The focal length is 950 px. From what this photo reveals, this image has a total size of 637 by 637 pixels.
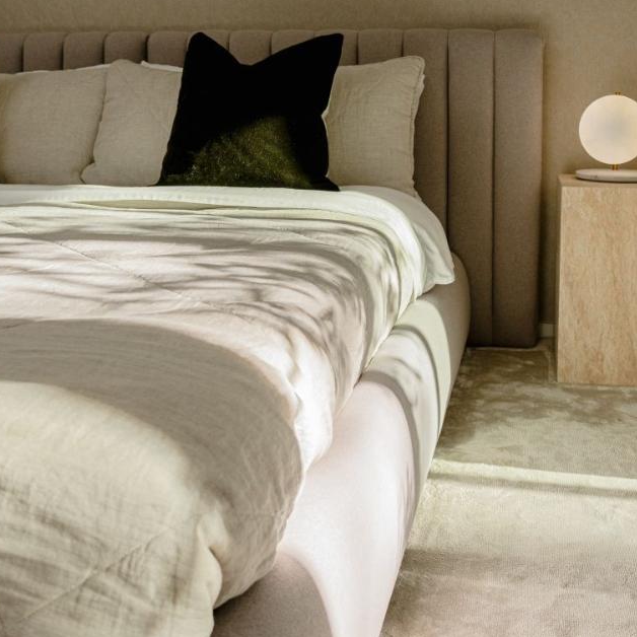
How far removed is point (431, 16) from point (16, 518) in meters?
2.78

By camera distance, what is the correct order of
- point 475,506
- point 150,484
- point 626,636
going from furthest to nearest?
point 475,506 > point 626,636 > point 150,484

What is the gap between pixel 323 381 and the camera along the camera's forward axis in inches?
53.6

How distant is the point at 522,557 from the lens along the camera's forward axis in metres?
1.83

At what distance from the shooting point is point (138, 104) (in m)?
2.95

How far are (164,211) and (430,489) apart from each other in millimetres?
921

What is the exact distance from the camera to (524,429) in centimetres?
249

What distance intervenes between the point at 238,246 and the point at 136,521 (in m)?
1.06

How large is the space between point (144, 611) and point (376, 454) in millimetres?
700

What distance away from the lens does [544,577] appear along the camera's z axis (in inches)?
69.1

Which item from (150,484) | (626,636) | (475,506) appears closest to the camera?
(150,484)

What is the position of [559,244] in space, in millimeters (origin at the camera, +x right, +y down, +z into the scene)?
(715, -218, 2812)

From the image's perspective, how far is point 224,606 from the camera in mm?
1008

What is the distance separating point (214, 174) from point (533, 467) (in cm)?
117

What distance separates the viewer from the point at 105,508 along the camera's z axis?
2.83ft

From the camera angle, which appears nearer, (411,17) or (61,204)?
(61,204)

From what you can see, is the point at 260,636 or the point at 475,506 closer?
the point at 260,636

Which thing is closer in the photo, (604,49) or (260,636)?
(260,636)

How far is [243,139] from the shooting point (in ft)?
8.67

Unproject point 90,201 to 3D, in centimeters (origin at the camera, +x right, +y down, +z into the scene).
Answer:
(-58, -30, 244)

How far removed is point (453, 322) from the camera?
2.63 meters

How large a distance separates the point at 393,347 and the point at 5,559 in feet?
4.02

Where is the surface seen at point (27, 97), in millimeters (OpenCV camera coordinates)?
(-938, -712, 3060)
